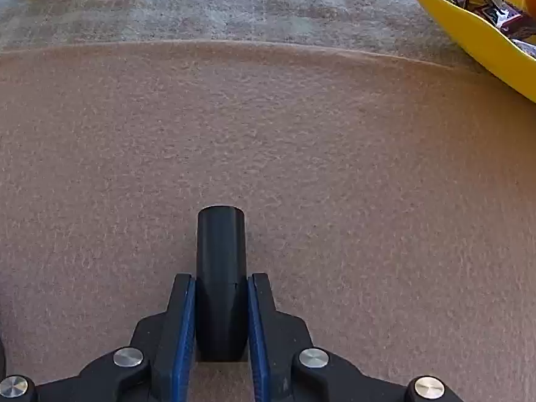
gripper aperture needed for the black cylinder, in centimetres? Answer in JSON.
=> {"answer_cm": 1.5}
For this image, determine the depth of the black cylinder. I need it in centimetres. Answer in JSON.
=> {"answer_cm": 11.2}
